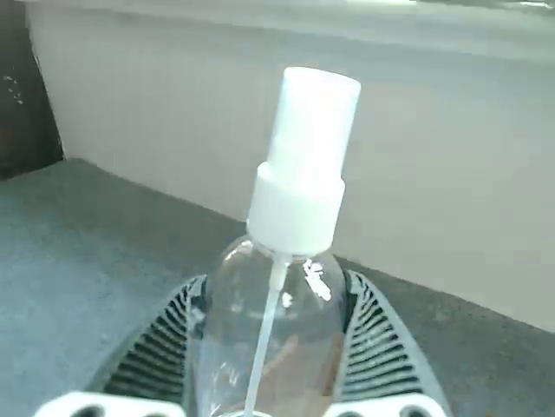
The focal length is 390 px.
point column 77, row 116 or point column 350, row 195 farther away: Point column 77, row 116.
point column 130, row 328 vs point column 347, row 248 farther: Point column 347, row 248.
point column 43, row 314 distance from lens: 0.36 metres.
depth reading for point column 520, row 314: 0.38 metres.
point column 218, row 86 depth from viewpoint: 0.43 metres.
